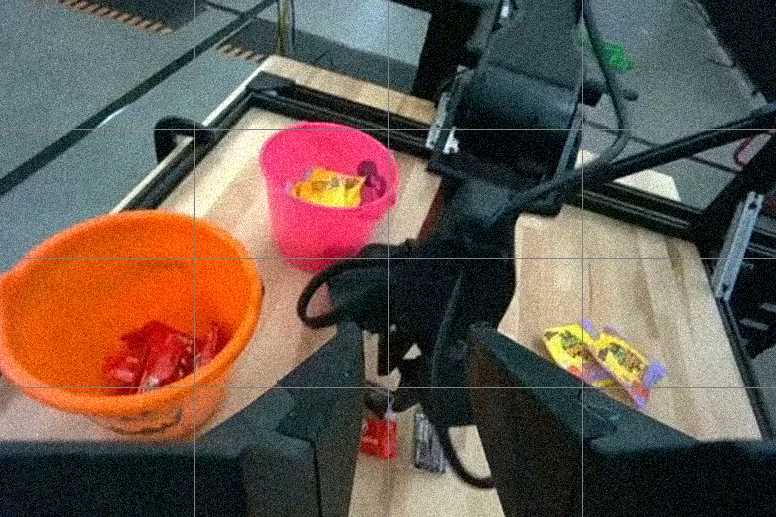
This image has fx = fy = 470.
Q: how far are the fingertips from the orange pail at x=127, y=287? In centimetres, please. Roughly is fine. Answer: About 36 centimeters
